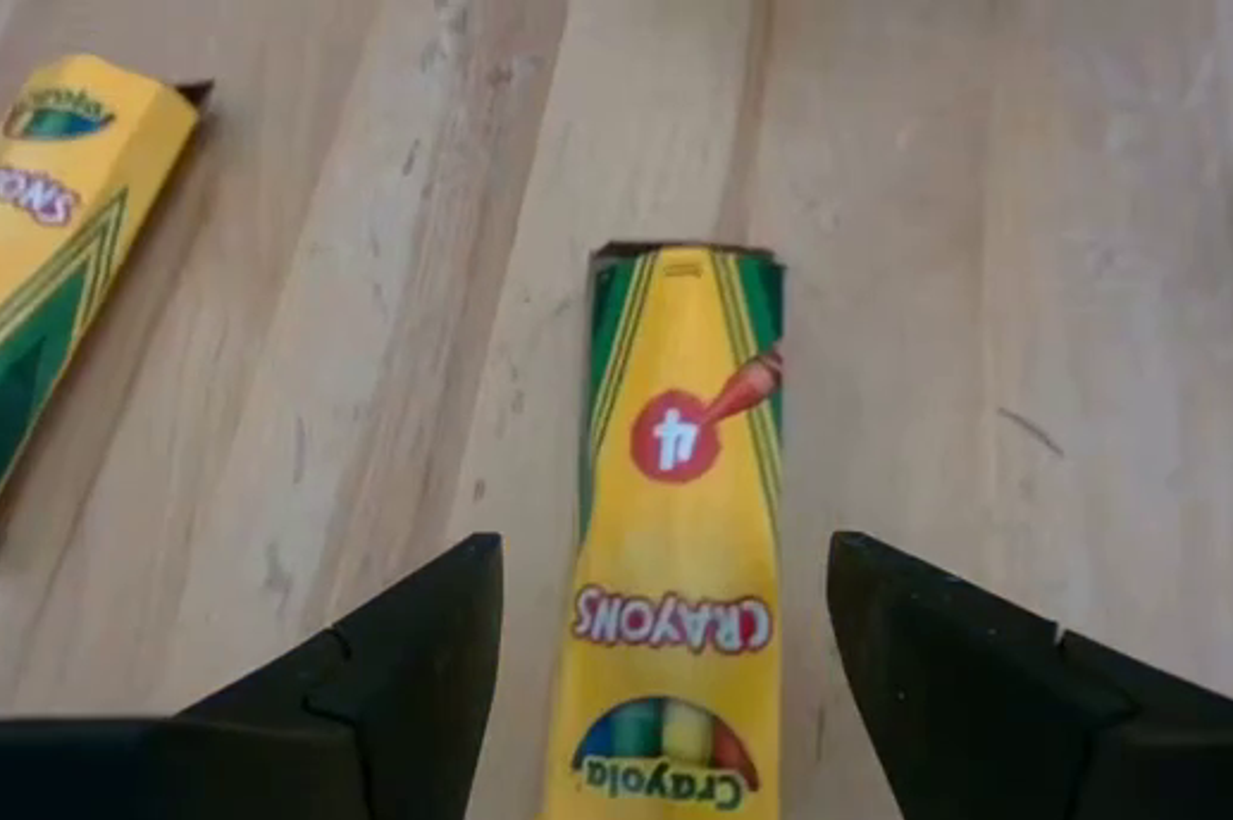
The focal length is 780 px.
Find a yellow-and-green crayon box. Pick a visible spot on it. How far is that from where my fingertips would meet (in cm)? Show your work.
Where the fingertips would meet: pixel (667, 565), depth ≈ 10.9 cm
Yellow-and-green crayon box: pixel (668, 678), depth ≈ 11.2 cm
Ahead = object depth - fingertip depth = 11.2 - 10.9 = 0.3 cm
Right of the fingertips ≈ 0.1 cm
Down from the fingertips ≈ 1.7 cm
Total distance = sqrt(ahead^2 + right^2 + down^2) = sqrt(0.3^2 + 0.1^2 + 1.7^2) = 1.7 cm
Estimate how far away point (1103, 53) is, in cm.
16.6
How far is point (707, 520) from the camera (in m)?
0.118
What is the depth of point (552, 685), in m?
0.132
